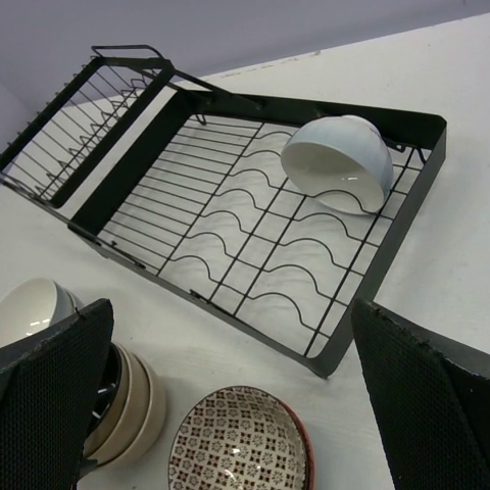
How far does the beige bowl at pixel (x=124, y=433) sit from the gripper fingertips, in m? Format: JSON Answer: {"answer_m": 0.261}
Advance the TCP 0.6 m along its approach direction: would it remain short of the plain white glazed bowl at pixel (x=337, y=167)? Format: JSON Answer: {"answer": false}
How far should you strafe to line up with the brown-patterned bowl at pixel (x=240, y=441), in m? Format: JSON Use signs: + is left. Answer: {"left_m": -0.005}
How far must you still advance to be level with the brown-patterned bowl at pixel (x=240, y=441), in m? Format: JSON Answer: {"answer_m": 0.015}
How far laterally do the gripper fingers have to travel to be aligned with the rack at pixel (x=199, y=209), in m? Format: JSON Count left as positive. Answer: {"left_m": 0.048}
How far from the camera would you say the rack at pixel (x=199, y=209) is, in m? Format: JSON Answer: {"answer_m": 0.539}
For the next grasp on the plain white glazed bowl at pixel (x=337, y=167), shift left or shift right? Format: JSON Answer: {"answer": "right"}
